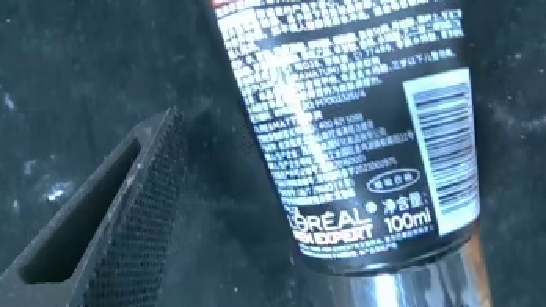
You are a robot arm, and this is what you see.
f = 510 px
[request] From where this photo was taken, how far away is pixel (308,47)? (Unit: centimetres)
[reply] 11.4
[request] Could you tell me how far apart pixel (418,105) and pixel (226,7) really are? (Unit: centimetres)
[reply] 4.9
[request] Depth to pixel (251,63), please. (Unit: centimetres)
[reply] 11.7
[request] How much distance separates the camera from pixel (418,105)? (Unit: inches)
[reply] 4.5
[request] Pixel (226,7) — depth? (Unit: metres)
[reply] 0.117
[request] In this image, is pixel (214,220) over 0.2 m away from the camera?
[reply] no
